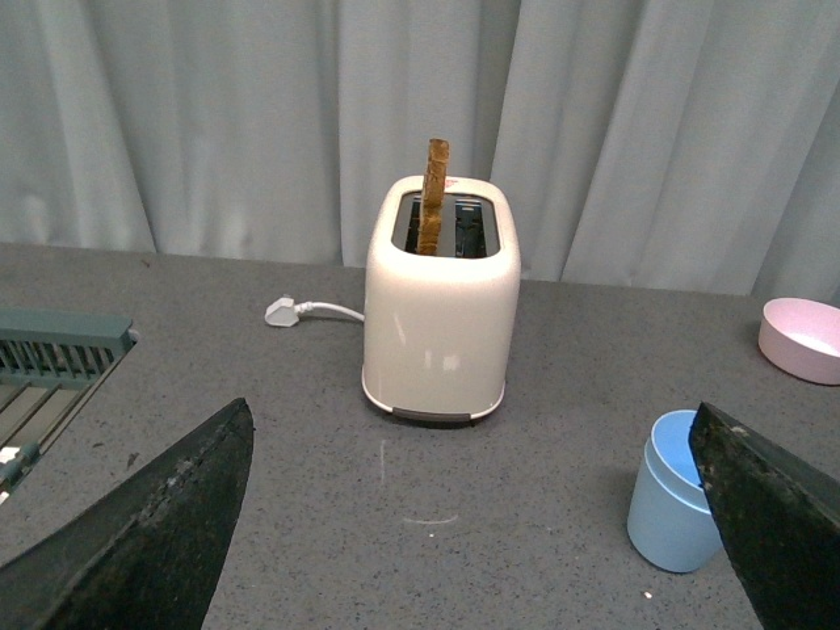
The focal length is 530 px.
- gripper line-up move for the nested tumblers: 16.1 cm to the right and 20.2 cm down
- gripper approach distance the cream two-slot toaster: 28.8 cm
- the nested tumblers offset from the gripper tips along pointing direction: 16.2 cm
